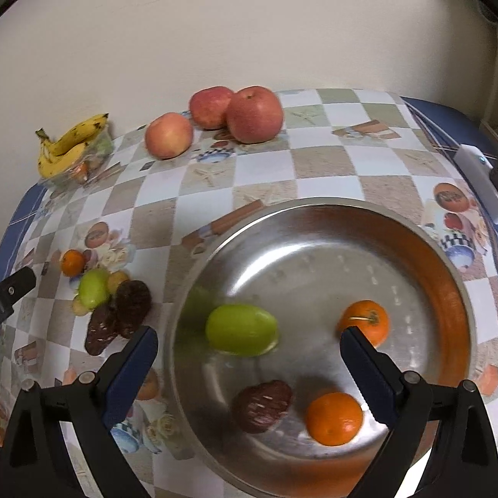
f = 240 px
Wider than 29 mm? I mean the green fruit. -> Yes.
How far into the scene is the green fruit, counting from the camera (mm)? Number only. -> 153
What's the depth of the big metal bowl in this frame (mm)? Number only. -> 158
